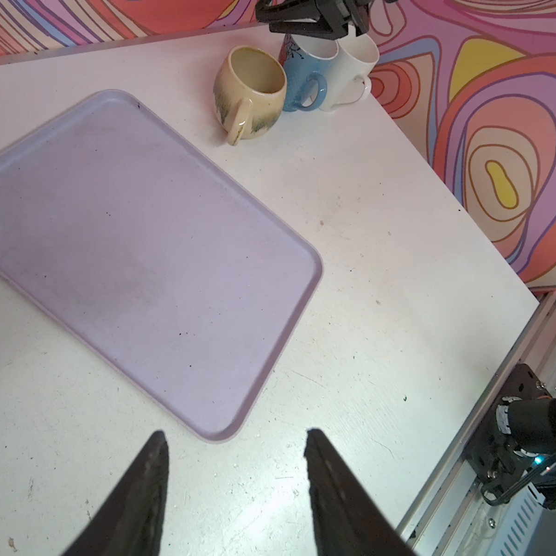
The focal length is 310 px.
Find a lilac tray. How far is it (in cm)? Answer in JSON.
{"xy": [127, 241], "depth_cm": 36.5}
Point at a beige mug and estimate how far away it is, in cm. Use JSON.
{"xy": [252, 91], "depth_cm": 39.7}
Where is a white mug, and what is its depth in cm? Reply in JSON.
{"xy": [353, 67], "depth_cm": 48.3}
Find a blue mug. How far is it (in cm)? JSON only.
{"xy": [307, 77], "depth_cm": 46.7}
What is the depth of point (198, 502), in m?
0.296
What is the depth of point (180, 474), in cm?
30.0
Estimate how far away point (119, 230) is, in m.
0.367
